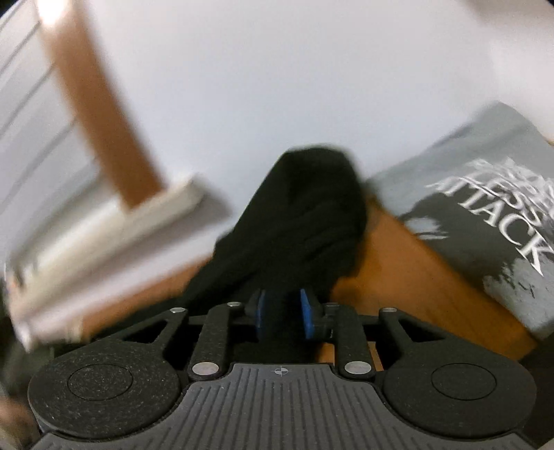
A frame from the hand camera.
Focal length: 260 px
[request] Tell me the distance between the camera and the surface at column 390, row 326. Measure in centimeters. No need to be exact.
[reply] 7
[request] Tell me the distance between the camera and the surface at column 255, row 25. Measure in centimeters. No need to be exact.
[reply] 22
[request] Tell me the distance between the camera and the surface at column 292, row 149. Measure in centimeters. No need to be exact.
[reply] 30
